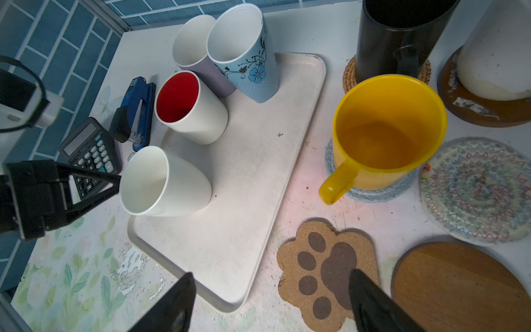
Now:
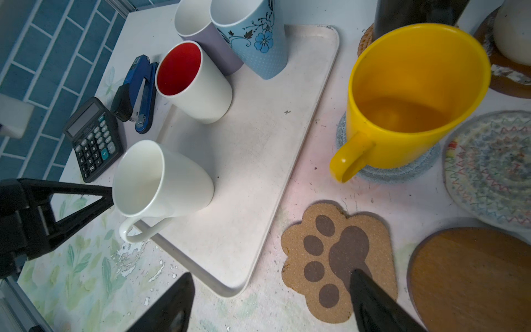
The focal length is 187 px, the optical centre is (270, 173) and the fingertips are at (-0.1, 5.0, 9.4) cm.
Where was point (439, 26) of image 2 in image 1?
[406, 77]
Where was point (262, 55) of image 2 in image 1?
[256, 85]
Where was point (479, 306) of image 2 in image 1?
[452, 313]
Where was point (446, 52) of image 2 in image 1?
[413, 98]
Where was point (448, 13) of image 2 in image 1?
[416, 60]
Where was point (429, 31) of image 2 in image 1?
[398, 80]
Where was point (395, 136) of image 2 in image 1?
[374, 171]
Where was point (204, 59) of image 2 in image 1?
[201, 88]
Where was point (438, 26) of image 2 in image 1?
[405, 77]
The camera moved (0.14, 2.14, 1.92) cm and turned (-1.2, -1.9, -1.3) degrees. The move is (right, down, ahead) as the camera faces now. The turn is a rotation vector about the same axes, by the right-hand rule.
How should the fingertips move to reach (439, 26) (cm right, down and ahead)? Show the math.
In image 1: (406, 77)
Lens distortion: small
With the camera's turn undone = (406, 77) rotated by (1.2, 1.9, 1.3) degrees = (420, 73)
Parallax in y = 73 - 26 = 47 px
Pixels from centre = 73 - 173 = -100 px
Depth = (focal length * move down - pixels from centre * move ahead) / parallax = (187 * 2.14 - (-100) * 1.92) / 47 = (400.18 - (-192)) / 47 = 592.18 / 47 = 12.6 cm
Right of the camera: about 11.4 cm
Down from the camera: about -9.3 cm
From the fingertips = (right, down, depth) - fingertips = (11.4, -9.3, 12.6) - (-0.1, 5.0, 9.4) = (11.5, -14.3, 3.2) cm
Between the fingers? no
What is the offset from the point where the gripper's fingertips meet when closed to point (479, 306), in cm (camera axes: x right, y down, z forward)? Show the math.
In image 1: (452, 313)
Lens distortion: small
With the camera's turn undone = (452, 313) rotated by (1.2, 1.9, 1.3) degrees = (458, 316)
Parallax in x = 458 - 479 = -21 px
Pixels from centre = 458 - 270 = 188 px
Depth = (focal length * move right - pixels from centre * move ahead) / parallax = (187 * 0.14 - 188 * 1.92) / (-21) = (26.18 - 360.96) / (-21) = -334.78 / (-21) = 15.9 cm
Right of the camera: about 18.0 cm
Down from the camera: about 10.6 cm
From the fingertips = (right, down, depth) - fingertips = (18.0, 10.6, 15.9) - (-0.1, 5.0, 9.4) = (18.1, 5.6, 6.5) cm
Between the fingers? no
